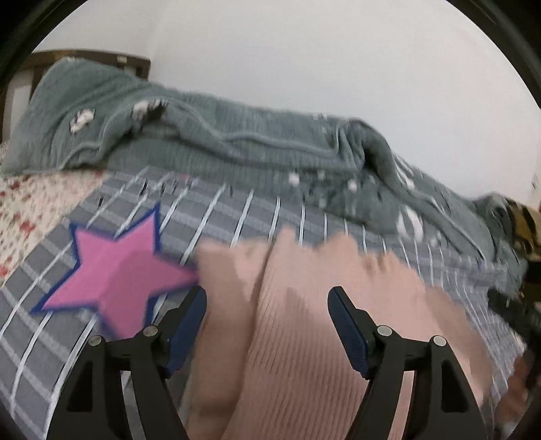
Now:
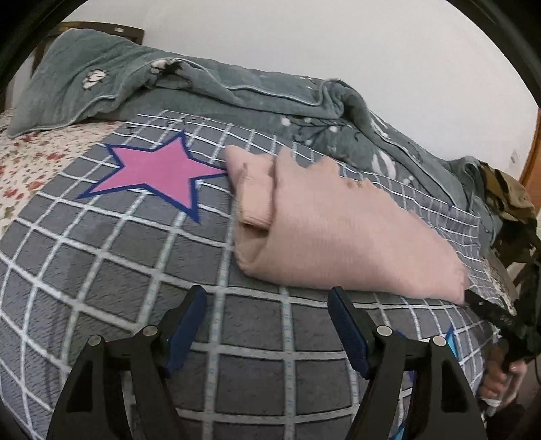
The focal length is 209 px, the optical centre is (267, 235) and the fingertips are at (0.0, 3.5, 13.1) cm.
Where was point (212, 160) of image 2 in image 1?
[186, 255]
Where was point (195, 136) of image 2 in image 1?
[171, 216]
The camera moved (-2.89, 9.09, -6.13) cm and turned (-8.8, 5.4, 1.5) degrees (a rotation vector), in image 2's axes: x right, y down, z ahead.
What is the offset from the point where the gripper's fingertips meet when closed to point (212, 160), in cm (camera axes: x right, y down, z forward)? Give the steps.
In image 1: (186, 255)
Lens distortion: too large to triangulate
Estimated depth ≈ 25.8 cm
Right of the camera ≈ -7.3 cm
Down from the camera ≈ -10.0 cm
Offset = (right, down, depth) − fingertips = (-7.3, -10.0, 25.8) − (0.0, 3.5, 13.1) = (-7.3, -13.5, 12.7) cm
Between the fingers? no
